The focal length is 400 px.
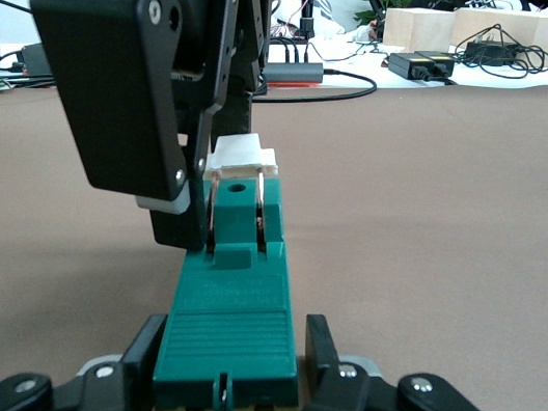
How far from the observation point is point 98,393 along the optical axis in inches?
4.07

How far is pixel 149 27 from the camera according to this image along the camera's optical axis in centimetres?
10.2

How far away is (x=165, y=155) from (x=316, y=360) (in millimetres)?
79

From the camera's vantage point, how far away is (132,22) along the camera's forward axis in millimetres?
98

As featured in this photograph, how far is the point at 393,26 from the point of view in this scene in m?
1.000

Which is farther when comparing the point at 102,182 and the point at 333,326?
the point at 333,326

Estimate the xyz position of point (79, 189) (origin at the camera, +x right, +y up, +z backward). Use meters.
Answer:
(-0.144, 0.012, -0.295)

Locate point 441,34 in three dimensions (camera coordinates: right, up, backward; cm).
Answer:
(38.4, 39.2, -91.8)

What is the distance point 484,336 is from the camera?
0.170m

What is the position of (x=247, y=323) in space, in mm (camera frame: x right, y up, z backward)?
(-9, -39, -134)

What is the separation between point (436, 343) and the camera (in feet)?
0.547

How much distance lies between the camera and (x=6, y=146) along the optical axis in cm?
37.4

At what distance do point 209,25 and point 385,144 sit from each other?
0.903 ft

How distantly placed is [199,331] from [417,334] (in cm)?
9.5

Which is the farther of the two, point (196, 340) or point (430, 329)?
point (430, 329)

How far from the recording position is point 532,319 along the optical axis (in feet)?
0.586

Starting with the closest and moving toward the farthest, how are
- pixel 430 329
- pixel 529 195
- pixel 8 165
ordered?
pixel 430 329 → pixel 529 195 → pixel 8 165

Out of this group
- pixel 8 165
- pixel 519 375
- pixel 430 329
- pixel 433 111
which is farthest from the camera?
pixel 433 111

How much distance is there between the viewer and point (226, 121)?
0.693ft

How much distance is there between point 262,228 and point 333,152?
0.670 ft

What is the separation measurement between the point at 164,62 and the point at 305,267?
13.2cm

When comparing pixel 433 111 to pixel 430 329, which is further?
pixel 433 111

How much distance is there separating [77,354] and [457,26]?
104.5 cm
